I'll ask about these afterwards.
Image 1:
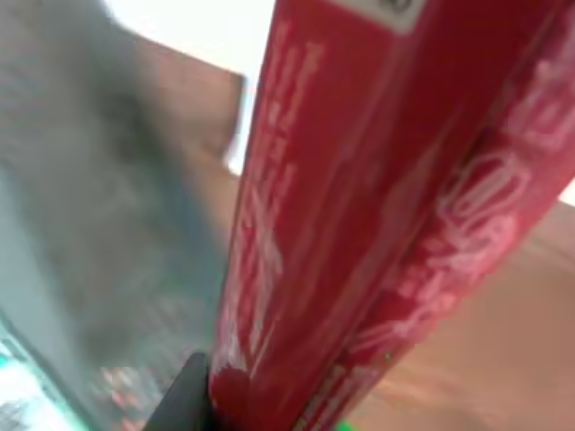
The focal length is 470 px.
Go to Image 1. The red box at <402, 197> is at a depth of 53 mm.
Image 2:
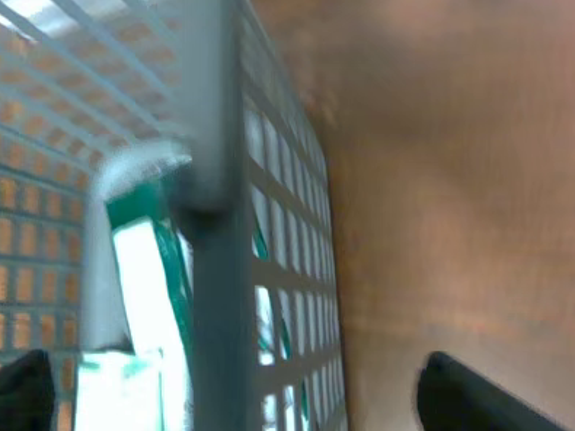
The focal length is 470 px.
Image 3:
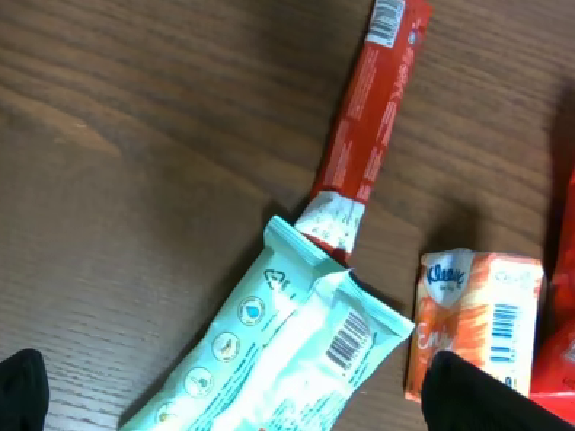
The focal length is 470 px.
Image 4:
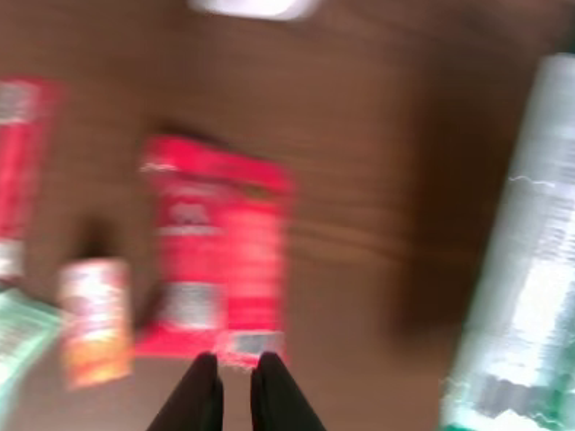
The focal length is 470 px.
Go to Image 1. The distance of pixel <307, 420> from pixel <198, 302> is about 411 mm.
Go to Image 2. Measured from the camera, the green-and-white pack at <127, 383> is 359 mm away.
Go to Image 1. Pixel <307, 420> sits 63 mm from the camera.
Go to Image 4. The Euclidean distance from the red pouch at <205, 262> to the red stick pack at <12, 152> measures 157 mm.
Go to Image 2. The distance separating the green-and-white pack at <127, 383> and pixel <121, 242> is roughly 113 mm.
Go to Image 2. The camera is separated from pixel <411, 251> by 355 mm.
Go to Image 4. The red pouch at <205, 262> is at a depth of 323 mm.
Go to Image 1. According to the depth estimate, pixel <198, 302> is 459 mm from the camera.
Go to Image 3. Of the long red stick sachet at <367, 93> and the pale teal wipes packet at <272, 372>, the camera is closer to the pale teal wipes packet.
